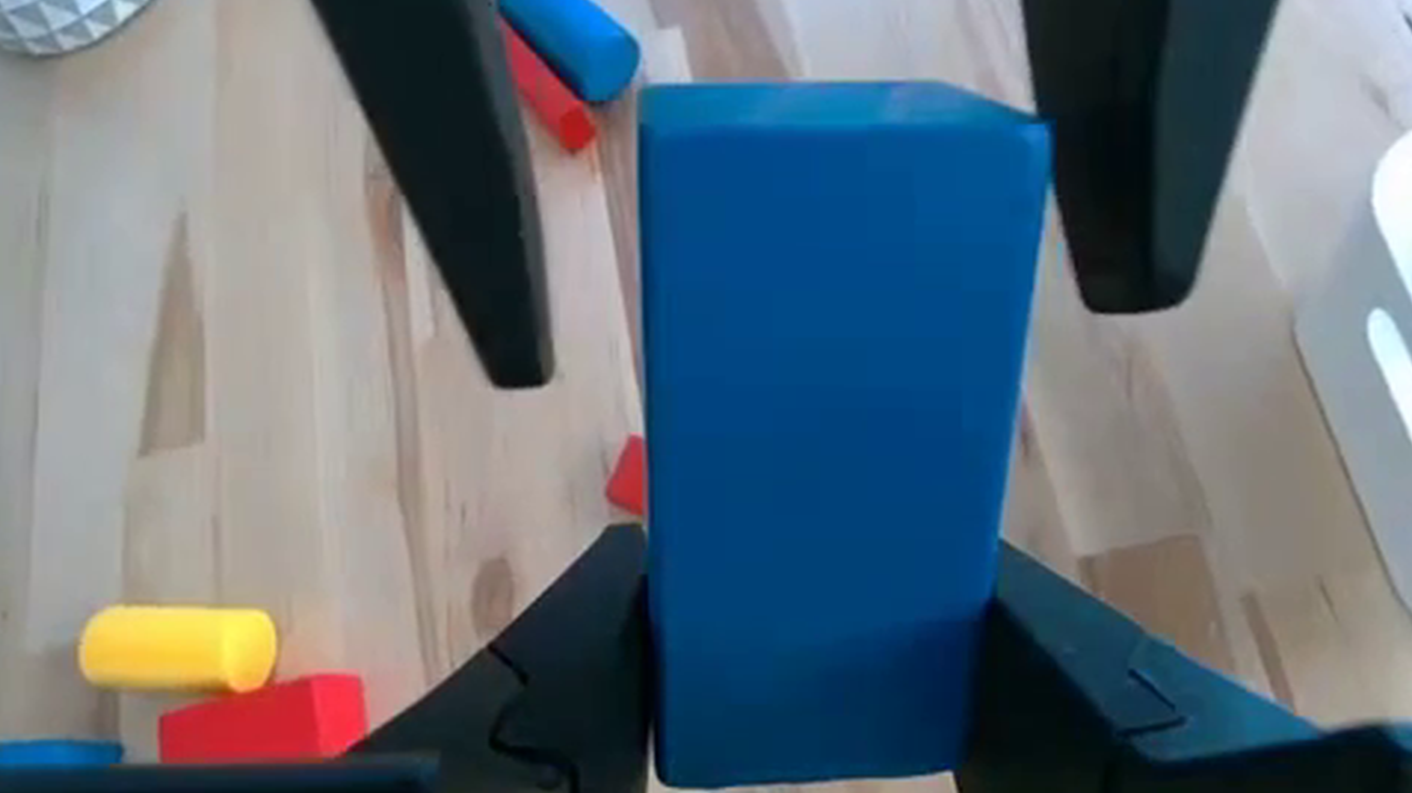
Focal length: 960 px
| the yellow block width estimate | 3 cm |
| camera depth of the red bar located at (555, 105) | 38 cm |
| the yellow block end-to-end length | 7 cm |
